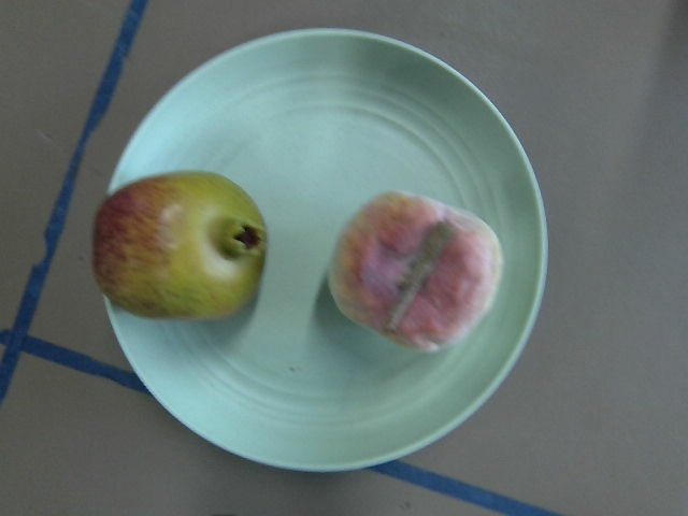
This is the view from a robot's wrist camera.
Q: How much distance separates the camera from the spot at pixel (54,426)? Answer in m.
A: 0.286 metres.
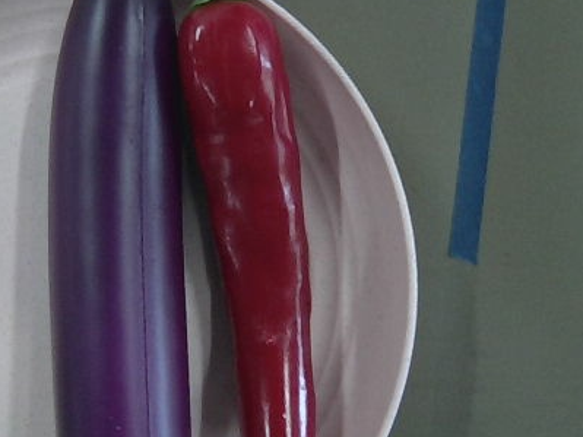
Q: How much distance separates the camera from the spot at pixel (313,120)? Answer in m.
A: 0.232 metres.
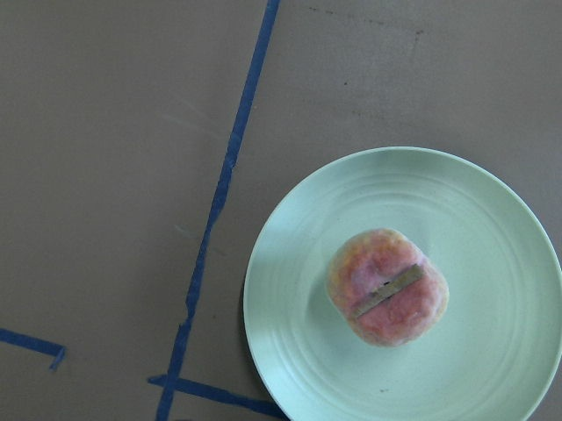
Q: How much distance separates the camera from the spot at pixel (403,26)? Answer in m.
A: 0.340 metres.
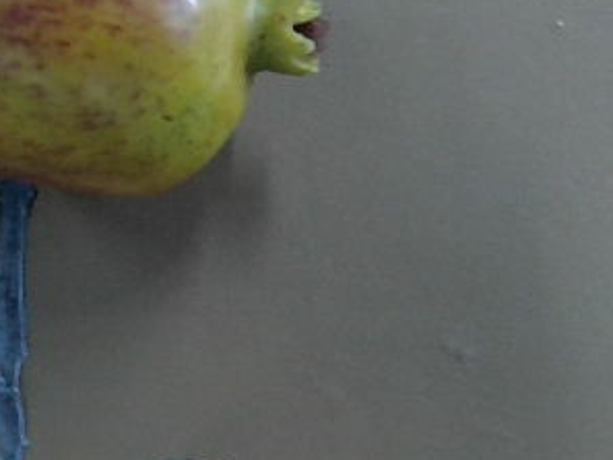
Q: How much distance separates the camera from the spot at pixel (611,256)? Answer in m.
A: 0.232 metres.
